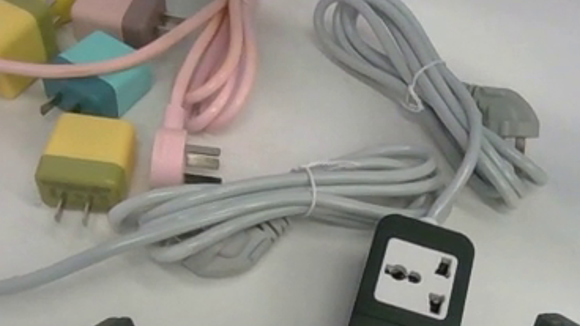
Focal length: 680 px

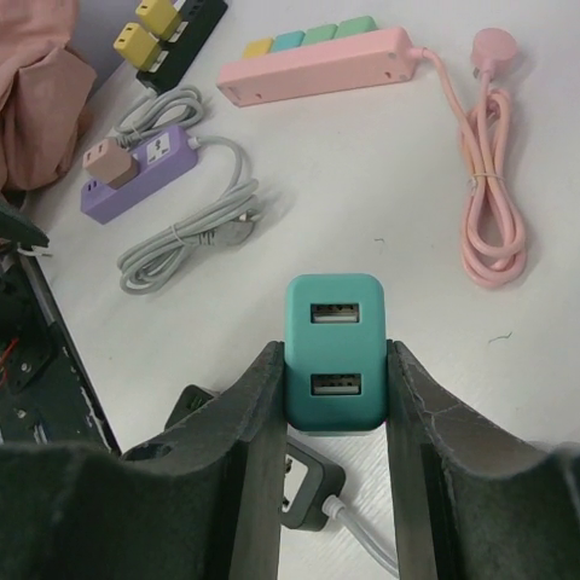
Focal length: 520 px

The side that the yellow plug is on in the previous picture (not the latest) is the left.
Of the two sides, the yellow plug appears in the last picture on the left.
